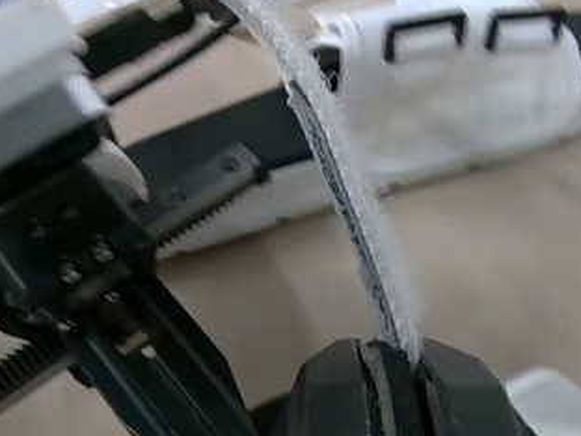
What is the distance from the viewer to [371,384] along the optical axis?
76mm

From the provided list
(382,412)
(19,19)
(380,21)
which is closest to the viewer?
(382,412)

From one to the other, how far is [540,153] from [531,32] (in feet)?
0.17

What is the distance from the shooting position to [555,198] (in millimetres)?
286

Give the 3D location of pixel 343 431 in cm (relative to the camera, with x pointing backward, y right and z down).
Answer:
(-6.8, 0.5, 2.0)

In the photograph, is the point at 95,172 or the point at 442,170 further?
the point at 442,170

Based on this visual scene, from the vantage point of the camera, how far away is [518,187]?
0.973ft

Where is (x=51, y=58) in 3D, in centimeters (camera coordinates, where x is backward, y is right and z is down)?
(-16.1, -5.1, -3.4)

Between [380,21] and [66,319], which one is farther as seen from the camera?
[380,21]

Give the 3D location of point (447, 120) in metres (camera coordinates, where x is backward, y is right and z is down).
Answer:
(-0.295, 0.063, -0.039)

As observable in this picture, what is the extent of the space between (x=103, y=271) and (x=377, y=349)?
11.9 cm

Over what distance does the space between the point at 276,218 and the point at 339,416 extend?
24.1 cm

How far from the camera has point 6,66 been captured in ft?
0.52

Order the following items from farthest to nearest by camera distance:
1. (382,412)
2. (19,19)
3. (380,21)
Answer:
(380,21)
(19,19)
(382,412)

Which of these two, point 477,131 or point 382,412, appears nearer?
point 382,412

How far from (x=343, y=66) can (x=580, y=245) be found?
10.9cm

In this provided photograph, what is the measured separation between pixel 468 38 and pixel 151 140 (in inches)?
5.94

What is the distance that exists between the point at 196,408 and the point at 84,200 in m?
0.06

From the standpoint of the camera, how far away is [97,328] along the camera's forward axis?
190 millimetres

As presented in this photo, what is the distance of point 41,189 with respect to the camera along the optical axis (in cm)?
19.0

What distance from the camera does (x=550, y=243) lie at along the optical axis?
0.877ft

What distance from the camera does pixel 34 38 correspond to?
15.9 centimetres

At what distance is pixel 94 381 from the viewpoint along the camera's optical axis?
186 millimetres
